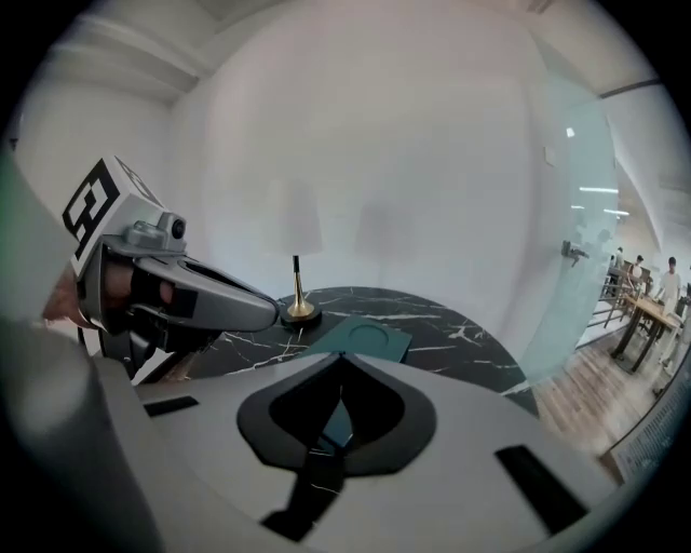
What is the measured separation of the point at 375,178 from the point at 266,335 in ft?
2.111

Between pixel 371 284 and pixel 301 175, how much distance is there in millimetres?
546

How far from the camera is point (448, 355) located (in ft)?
1.084

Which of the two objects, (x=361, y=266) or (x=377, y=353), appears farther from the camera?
(x=361, y=266)

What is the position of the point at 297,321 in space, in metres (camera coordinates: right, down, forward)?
(-0.135, 0.132, 0.437)

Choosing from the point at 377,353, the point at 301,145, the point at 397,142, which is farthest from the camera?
the point at 301,145

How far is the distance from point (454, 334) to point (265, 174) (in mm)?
929

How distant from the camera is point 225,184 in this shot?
64.8cm

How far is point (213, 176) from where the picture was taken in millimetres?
641

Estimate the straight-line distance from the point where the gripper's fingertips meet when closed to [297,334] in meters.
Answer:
0.350

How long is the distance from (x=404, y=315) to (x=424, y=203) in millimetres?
428

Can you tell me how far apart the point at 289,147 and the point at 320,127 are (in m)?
0.148

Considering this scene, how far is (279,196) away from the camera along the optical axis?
0.333 meters

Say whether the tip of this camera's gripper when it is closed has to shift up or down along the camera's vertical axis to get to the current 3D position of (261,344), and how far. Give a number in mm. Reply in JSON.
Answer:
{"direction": "down", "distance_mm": 124}

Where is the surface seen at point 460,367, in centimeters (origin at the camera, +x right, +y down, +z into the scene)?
(25.9, 21.2, 29.3)

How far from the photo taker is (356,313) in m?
0.514

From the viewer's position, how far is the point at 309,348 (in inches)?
11.05

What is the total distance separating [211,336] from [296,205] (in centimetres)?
32.1

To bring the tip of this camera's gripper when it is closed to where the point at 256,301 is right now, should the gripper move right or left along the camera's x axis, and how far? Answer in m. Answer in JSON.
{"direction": "left", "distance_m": 0.056}

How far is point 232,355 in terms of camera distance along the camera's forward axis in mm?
319

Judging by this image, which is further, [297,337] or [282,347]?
[297,337]

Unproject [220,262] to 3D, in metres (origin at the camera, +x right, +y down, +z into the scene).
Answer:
(-0.716, -0.064, 0.800)

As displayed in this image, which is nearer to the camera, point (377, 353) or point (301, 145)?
point (377, 353)

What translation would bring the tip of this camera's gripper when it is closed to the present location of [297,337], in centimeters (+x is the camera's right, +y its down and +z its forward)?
(-11.9, 11.3, 29.5)

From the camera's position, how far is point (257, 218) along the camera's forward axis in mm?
683

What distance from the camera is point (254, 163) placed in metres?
0.598

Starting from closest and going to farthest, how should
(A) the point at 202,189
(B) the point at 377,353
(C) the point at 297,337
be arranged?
(B) the point at 377,353 → (C) the point at 297,337 → (A) the point at 202,189
